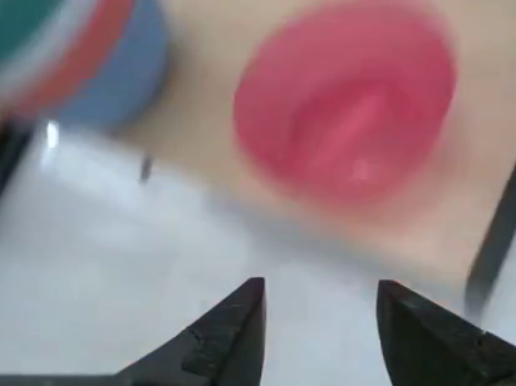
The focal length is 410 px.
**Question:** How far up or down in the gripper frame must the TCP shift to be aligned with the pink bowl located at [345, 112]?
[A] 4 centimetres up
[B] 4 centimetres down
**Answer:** A

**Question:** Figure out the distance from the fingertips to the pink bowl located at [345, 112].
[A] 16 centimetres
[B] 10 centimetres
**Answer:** A

